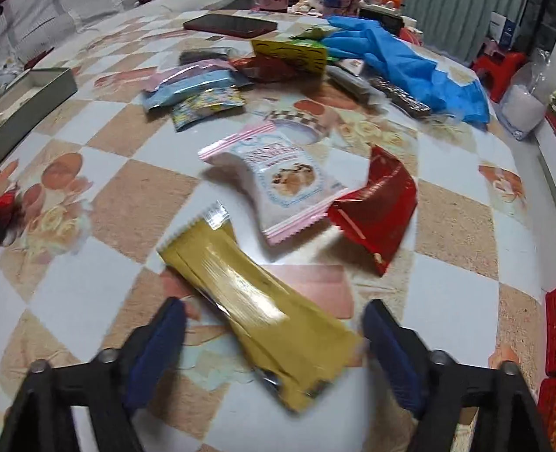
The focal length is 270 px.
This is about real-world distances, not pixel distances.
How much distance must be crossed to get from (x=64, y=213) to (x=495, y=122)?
44.2 cm

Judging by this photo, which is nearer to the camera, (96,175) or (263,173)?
(263,173)

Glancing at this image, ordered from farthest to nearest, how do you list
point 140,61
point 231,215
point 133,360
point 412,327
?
point 140,61 → point 231,215 → point 412,327 → point 133,360

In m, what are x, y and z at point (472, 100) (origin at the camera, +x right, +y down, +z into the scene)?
(0.218, -0.141, 0.219)

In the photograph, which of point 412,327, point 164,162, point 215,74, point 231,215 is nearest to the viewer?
point 412,327

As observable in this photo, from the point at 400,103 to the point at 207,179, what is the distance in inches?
7.31

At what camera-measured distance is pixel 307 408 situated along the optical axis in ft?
0.309

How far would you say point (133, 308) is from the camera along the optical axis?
0.375 ft

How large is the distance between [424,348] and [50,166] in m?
0.280

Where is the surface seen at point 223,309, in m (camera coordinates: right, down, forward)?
(-0.023, 0.034, 0.107)

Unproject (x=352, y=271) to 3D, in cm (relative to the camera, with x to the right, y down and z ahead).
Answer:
(3.7, 2.3, 13.0)

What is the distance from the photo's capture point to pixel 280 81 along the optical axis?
23.1cm

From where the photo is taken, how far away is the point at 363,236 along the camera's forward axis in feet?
0.411

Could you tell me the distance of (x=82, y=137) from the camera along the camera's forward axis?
187mm

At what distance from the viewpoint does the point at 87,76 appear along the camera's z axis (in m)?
0.267

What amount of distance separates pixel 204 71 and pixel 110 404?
261 millimetres

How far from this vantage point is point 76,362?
9.5 centimetres

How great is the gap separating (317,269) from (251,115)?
13.3 cm

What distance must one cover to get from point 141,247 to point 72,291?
0.050m

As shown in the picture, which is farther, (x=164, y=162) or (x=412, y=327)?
(x=164, y=162)

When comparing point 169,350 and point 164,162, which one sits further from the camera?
point 164,162

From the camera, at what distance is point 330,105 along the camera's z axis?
0.210 metres

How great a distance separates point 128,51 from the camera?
1.006 ft
